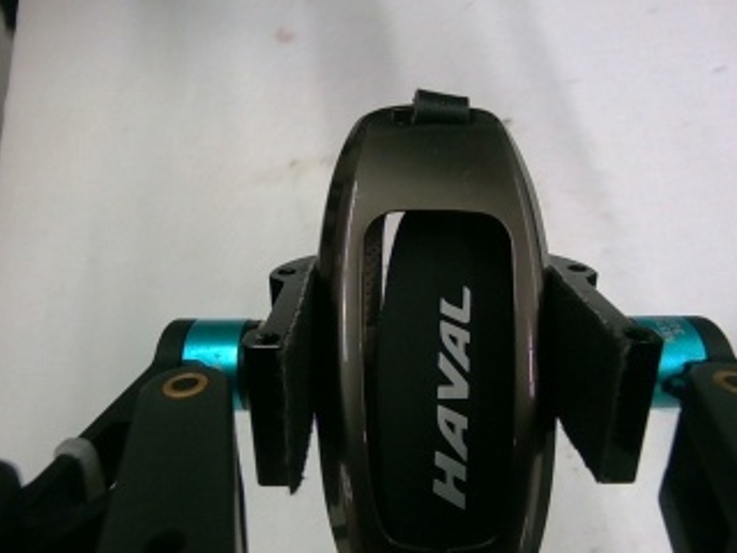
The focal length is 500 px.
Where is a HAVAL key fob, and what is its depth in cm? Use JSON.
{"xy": [429, 344], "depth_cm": 7.4}
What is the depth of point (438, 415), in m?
0.072
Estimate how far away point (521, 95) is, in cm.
28.8
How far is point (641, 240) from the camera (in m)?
0.253
